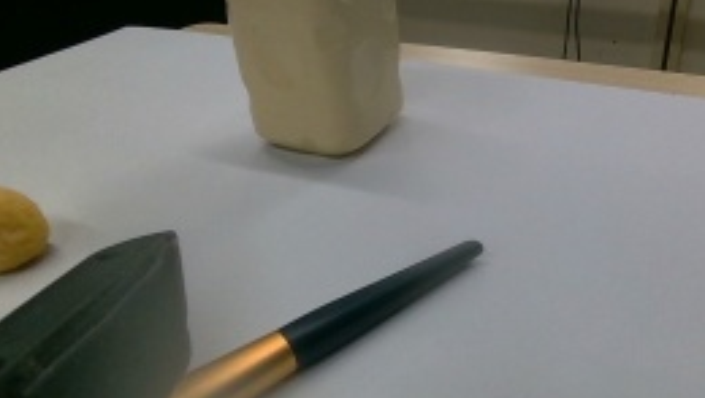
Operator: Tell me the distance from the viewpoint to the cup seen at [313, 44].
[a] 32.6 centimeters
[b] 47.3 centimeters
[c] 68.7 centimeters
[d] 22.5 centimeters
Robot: a
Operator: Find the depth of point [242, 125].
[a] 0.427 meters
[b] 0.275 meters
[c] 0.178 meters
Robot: a
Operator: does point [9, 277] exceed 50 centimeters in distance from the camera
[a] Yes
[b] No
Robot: b
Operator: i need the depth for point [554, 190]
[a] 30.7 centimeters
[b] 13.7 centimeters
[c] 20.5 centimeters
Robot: a
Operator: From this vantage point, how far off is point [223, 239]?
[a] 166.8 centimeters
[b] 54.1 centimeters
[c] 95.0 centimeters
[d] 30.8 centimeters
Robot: d
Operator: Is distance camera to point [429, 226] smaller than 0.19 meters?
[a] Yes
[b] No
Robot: b
